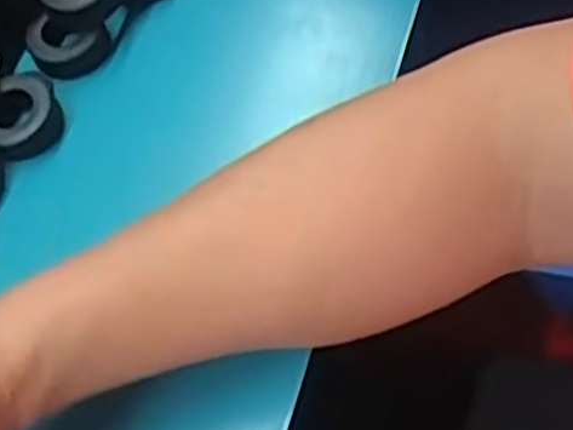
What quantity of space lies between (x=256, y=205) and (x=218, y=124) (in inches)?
5.44

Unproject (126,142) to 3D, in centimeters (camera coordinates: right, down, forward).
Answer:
(-7.6, -3.5, 43.5)

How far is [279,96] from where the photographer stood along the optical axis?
1.432ft

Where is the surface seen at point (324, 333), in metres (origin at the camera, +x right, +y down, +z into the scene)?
(0.013, 0.042, 0.329)

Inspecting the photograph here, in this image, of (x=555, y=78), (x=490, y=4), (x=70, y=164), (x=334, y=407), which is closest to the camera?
(x=555, y=78)

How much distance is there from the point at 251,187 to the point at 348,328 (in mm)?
63

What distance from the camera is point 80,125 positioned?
1.407ft

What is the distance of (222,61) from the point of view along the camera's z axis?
44.6 centimetres

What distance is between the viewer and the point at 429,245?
12.14 inches

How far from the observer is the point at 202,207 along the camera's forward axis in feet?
1.04

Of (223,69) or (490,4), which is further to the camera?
(490,4)

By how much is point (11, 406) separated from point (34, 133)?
16.7cm

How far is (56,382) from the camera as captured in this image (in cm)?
29.0

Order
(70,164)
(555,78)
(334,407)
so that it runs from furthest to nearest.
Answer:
(334,407) > (70,164) > (555,78)

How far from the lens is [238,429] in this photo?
13.21 inches

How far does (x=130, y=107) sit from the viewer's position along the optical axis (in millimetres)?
436

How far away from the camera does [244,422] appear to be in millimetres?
336

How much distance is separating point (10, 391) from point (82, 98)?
7.37 inches

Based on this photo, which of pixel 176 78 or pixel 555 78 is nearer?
pixel 555 78

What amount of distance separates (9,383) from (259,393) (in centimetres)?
9.6

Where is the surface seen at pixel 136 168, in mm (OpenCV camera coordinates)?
(-71, -22, 433)

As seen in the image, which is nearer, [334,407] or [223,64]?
[223,64]

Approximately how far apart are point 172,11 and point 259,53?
0.167 ft
